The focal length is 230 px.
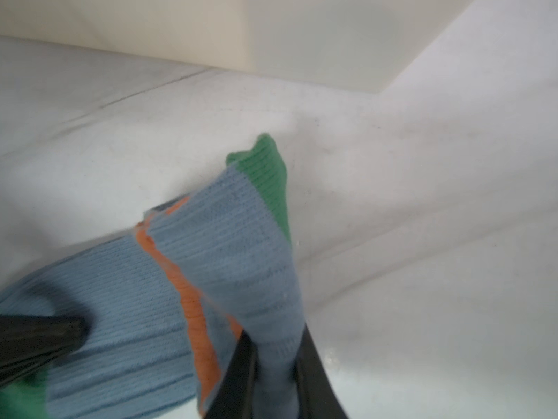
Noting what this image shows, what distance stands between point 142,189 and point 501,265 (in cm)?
18.9

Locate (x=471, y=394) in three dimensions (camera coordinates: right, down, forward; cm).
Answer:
(9.8, 8.8, 12.7)

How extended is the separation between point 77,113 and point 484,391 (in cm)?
24.9

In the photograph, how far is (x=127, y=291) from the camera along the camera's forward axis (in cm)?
11.3

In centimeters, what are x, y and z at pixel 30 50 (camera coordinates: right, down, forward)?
(-13.0, -7.8, 11.4)

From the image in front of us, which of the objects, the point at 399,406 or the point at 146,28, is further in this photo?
the point at 399,406

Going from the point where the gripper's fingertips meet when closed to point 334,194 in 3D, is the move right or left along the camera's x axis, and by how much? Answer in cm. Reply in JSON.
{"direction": "right", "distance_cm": 3.2}

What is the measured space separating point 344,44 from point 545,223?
0.136m

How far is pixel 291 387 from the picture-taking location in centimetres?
7.6

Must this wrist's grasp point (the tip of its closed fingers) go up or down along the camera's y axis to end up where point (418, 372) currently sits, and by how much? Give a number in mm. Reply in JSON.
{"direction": "down", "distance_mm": 32}

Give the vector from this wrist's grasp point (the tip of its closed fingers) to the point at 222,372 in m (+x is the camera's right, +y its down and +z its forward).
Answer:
(-0.020, 0.017, 0.003)

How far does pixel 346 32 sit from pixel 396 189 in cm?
7.4

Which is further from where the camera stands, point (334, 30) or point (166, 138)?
point (166, 138)

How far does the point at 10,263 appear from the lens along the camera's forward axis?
4.58 inches

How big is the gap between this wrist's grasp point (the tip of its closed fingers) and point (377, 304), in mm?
62

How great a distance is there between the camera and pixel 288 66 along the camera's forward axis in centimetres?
10.7

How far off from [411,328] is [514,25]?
0.520ft

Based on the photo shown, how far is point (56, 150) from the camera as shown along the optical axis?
0.381 feet

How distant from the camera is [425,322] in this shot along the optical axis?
126 mm

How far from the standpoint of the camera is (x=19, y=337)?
0.090m

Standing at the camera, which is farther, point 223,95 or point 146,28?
point 223,95

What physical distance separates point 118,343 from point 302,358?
0.314 feet

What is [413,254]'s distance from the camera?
0.408ft

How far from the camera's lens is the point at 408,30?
7.8 cm

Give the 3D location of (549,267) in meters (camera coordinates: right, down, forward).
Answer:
(0.140, 0.028, 0.127)
